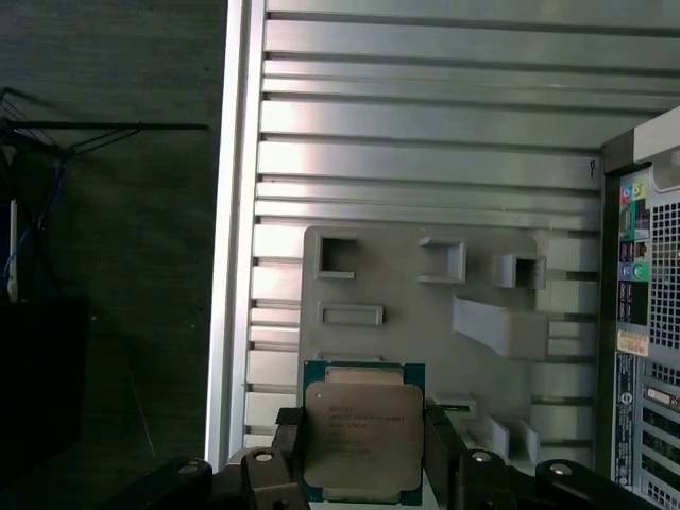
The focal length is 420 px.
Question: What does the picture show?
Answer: A gripper holds a square processor above a grey fixture plate on a slatted metal table, with a computer case at the right.

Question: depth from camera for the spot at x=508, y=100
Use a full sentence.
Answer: Measured from the camera, the spot at x=508, y=100 is 0.404 m away.

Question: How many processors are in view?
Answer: Just one.

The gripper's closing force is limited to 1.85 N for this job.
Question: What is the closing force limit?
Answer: 1.85 N

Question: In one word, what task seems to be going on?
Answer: Assembly

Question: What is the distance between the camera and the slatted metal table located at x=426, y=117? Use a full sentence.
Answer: The scene depth at the slatted metal table located at x=426, y=117 is 0.405 m.

